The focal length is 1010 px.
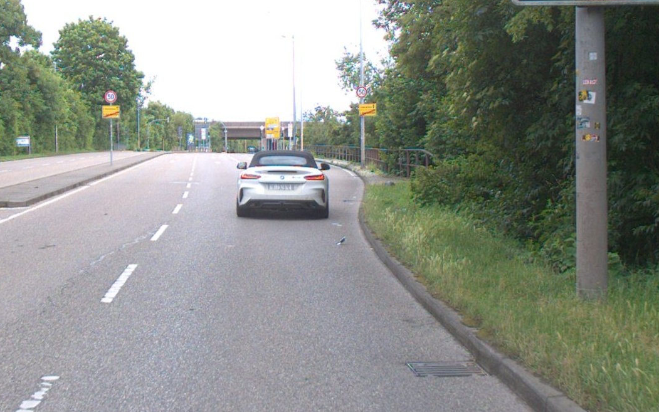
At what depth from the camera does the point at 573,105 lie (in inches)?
530

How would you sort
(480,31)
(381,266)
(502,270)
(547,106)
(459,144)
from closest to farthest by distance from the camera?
1. (502,270)
2. (381,266)
3. (480,31)
4. (547,106)
5. (459,144)

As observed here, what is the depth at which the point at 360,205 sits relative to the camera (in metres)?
21.6

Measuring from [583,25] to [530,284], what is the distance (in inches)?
184

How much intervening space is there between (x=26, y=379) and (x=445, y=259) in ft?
17.4

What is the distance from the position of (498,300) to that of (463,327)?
0.42 m

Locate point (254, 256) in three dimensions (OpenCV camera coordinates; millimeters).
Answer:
(-934, 605, 12633)

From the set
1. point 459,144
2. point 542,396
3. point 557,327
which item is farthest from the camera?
point 459,144

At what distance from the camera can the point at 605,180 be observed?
12255mm

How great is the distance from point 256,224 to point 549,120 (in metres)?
5.43

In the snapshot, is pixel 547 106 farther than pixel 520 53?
Yes

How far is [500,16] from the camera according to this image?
13.3 m

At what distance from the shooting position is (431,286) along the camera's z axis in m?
9.67

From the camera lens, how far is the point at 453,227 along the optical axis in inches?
537

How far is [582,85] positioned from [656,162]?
147cm

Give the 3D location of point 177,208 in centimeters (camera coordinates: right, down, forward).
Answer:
(-301, 5, 1991)

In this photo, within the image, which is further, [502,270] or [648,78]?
[648,78]

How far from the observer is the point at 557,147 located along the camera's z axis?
45.9ft

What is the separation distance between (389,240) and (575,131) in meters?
2.74

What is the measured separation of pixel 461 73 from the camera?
14.8m

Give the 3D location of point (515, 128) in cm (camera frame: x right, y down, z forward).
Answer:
(265, -107, 1477)

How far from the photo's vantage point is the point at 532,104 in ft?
51.7

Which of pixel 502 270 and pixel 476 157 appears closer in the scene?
pixel 502 270
